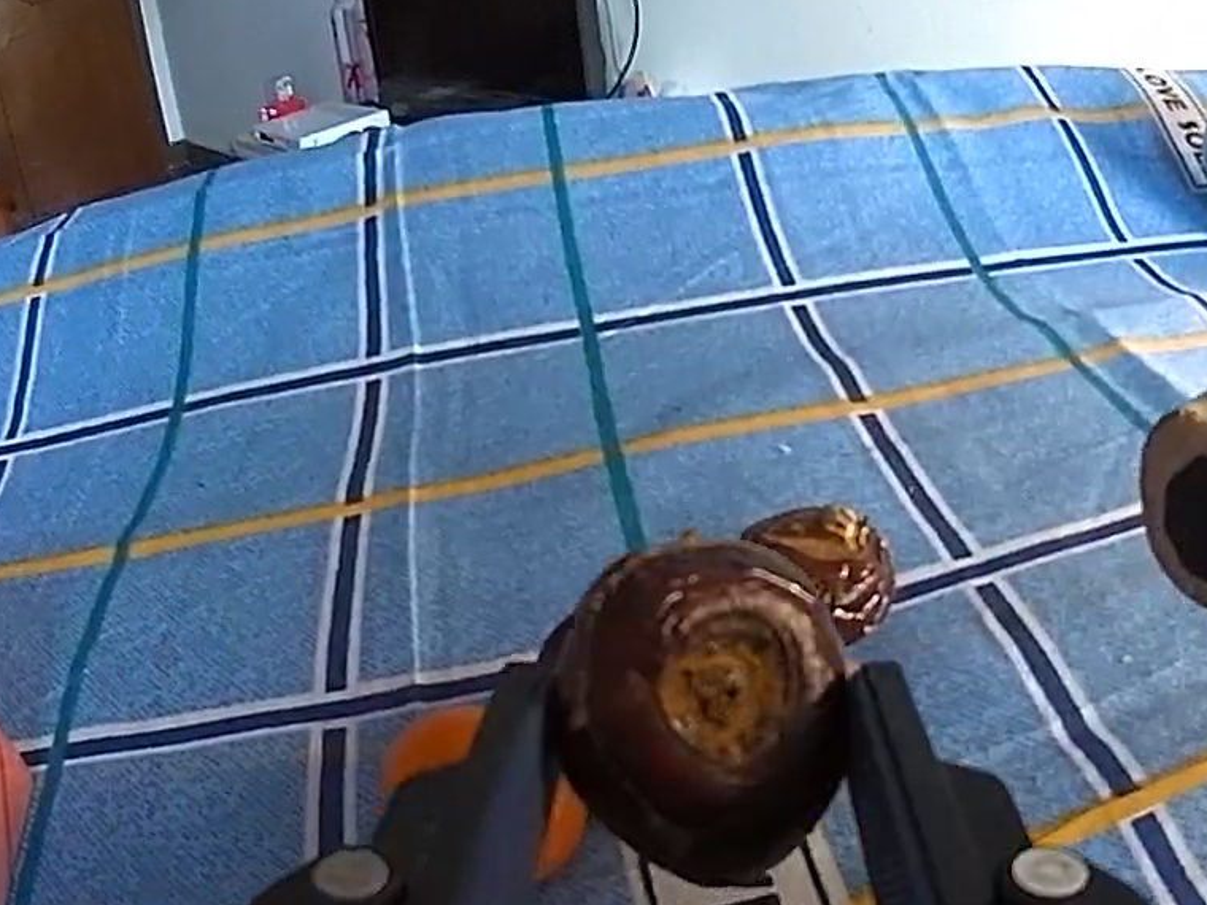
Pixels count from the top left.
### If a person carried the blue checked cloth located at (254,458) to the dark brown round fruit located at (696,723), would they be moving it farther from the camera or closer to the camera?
closer

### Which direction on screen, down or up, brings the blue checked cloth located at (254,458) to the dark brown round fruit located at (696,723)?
down

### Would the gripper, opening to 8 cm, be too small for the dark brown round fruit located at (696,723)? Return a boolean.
false

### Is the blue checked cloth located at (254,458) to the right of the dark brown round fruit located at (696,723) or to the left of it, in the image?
left

